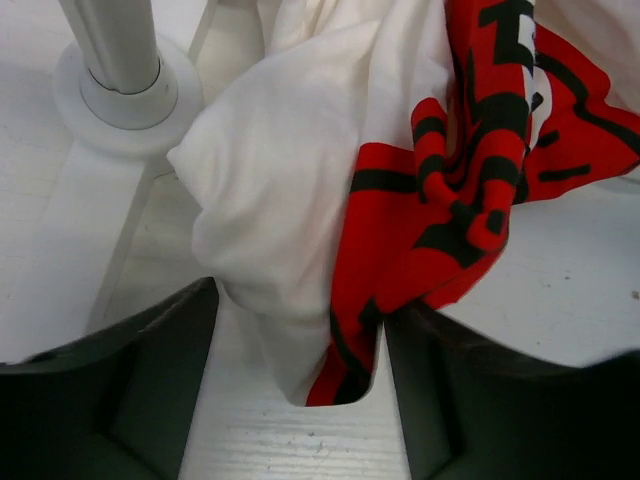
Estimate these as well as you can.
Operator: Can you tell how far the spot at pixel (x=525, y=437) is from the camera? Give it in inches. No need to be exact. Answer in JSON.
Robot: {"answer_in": 2}
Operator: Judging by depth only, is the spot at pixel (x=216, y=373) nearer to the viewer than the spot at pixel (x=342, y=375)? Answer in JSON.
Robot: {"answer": false}
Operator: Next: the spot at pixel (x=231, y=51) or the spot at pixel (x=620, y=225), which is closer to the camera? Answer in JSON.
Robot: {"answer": "spot at pixel (x=231, y=51)"}
